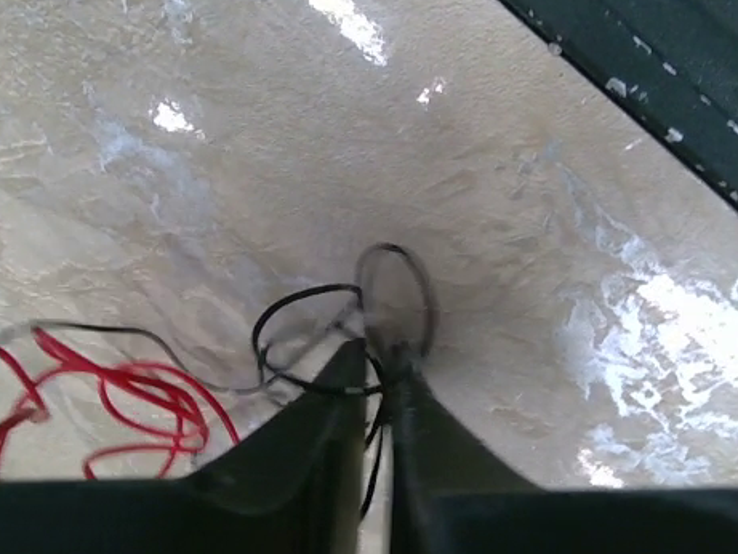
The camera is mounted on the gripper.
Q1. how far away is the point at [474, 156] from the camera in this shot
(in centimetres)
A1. 12.5

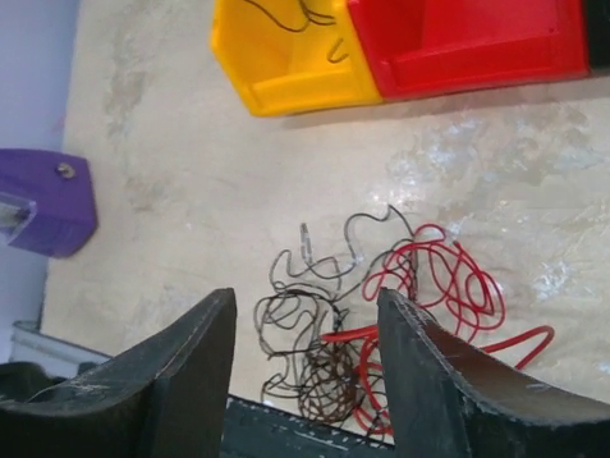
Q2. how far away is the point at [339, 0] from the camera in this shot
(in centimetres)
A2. 29.6

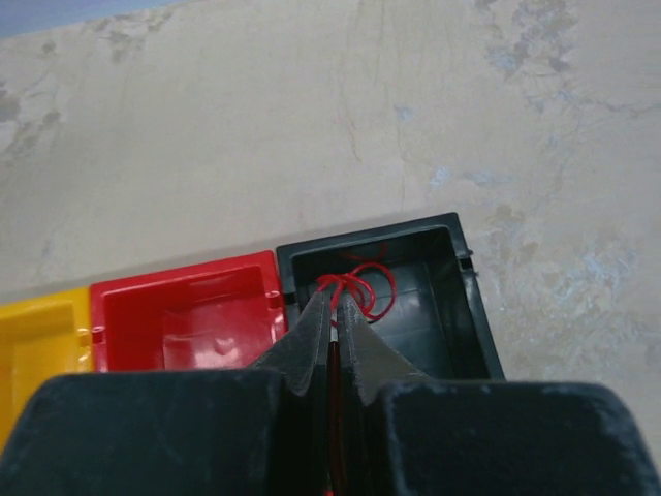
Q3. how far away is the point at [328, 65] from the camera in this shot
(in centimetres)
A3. 38.3

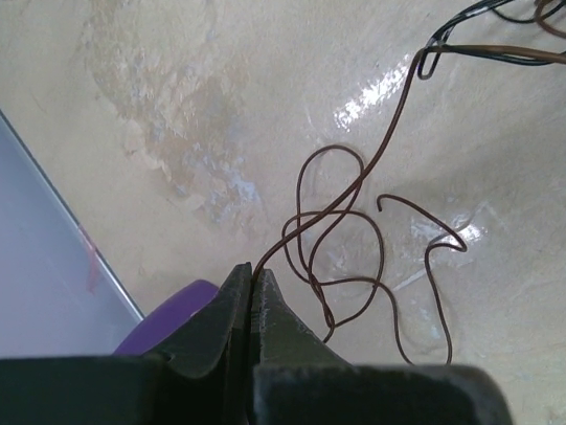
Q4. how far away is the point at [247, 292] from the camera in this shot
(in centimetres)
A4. 11.4

